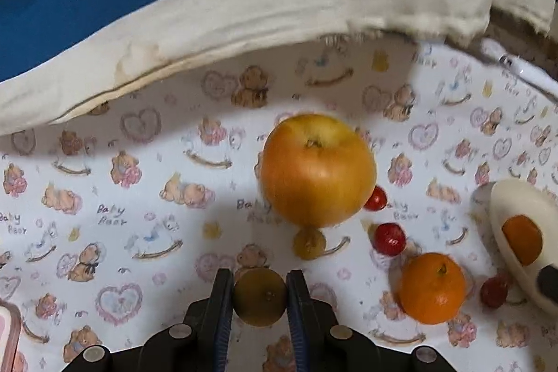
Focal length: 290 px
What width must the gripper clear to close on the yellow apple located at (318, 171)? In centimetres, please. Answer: 8.1 centimetres
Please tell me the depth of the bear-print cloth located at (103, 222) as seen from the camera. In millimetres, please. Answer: 228 millimetres
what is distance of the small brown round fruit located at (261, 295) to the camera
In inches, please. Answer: 4.2 inches
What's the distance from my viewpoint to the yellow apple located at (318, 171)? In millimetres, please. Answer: 173 millimetres
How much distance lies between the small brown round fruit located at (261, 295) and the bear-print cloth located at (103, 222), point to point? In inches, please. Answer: 7.2 inches
